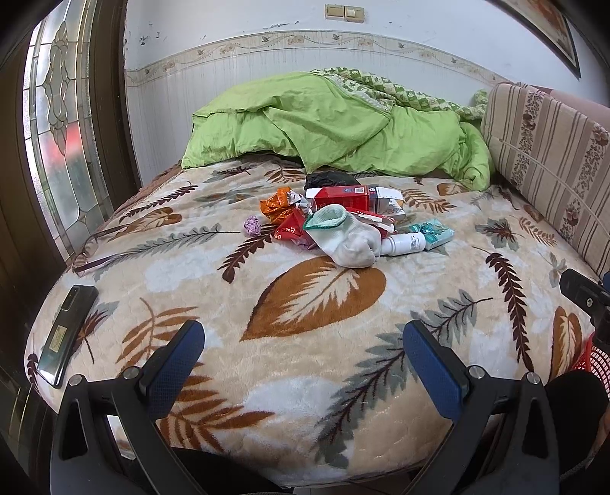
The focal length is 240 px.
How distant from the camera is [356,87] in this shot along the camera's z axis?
2.097 ft

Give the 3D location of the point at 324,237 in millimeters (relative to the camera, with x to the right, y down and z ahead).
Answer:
(25, -21, 291)

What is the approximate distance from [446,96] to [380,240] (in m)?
1.094

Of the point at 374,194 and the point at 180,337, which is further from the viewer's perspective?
the point at 374,194

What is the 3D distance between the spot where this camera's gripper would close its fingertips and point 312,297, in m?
0.119

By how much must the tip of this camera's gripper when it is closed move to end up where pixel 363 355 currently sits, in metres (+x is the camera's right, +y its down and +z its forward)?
(0.053, 0.055, 0.059)

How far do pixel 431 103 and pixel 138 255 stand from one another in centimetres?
103.3

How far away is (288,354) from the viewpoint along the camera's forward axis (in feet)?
0.632

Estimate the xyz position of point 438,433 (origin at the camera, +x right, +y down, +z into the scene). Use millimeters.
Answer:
(109, 146, 124)

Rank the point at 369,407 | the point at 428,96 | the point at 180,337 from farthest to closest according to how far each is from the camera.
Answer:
the point at 428,96 → the point at 369,407 → the point at 180,337

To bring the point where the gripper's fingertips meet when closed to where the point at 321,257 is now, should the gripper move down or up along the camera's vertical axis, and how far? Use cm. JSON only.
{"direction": "up", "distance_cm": 3.0}

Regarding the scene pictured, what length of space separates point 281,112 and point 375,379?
0.669 metres

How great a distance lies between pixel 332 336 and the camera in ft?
0.679

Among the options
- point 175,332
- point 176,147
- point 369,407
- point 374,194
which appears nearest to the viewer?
point 369,407

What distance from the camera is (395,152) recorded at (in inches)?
25.50

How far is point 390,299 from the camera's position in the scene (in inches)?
9.74

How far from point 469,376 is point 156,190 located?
75.9 centimetres

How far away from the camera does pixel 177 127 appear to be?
88.5 cm

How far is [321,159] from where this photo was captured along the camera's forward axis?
61.8cm

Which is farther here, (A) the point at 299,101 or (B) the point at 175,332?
(A) the point at 299,101

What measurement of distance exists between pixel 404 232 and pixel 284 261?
21.7 cm

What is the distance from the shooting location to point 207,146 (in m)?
0.671

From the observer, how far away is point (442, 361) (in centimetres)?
6.9

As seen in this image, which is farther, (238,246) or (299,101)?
(299,101)

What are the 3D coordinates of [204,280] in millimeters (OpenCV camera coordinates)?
(-123, 33, 270)

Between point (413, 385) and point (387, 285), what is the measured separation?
13.0cm

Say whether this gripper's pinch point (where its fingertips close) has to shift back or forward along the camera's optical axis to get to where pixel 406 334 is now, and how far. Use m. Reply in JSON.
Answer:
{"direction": "back", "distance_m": 0.030}
